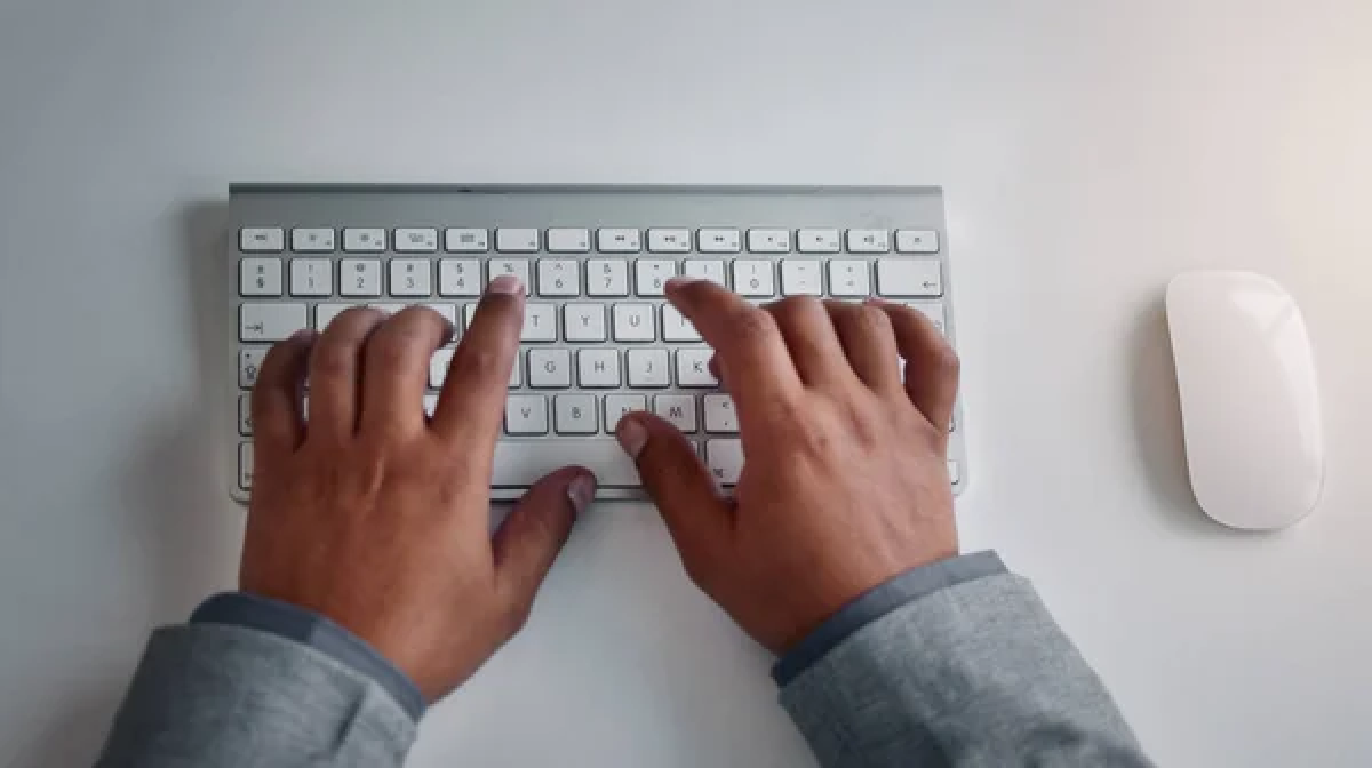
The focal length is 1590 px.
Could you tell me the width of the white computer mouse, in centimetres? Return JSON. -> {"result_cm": 5.4}
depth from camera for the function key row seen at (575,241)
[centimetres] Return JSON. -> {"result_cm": 62.7}
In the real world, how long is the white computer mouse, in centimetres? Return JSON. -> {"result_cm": 10.5}
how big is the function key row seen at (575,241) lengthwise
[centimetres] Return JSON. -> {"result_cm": 27.4}
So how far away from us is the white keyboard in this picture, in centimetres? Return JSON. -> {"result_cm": 62.3}
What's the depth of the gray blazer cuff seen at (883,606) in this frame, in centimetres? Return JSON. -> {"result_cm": 55.9}
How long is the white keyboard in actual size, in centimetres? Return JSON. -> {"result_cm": 27.7}
